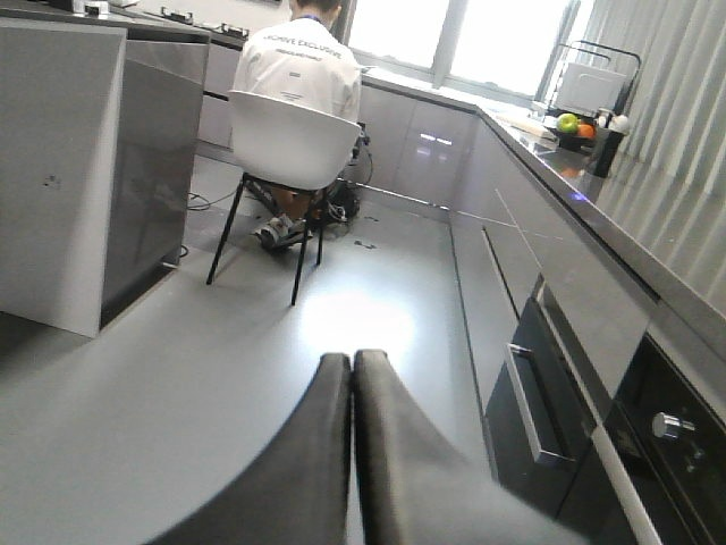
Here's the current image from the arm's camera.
<question>How far into the scene is the white chair at x=289, y=141, counting from the camera?</question>
<answer>Approx. 6.9 ft</answer>
<question>Tell me the distance between the camera and the seated person at x=301, y=63.</question>
<answer>Approx. 6.6 ft</answer>
<question>What's the z-distance of the surface at x=624, y=420 from the camera?</question>
<answer>Approx. 2.8 ft</answer>
<question>Estimate depth: the surface at x=243, y=336.</question>
<answer>Approx. 6.4 ft</answer>
<question>the depth at the surface at x=179, y=273?</question>
<answer>Approx. 7.4 ft</answer>
